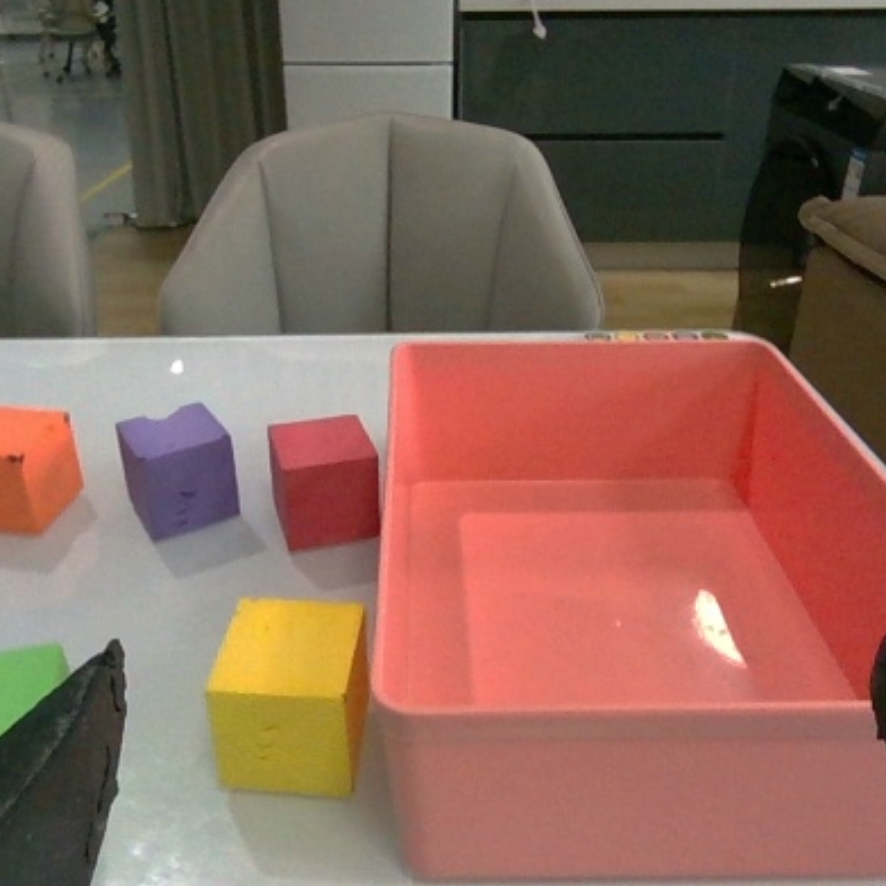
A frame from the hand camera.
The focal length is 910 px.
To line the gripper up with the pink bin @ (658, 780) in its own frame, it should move 8.9 cm right and 19.3 cm down.
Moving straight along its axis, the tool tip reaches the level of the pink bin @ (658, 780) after 14.8 cm.
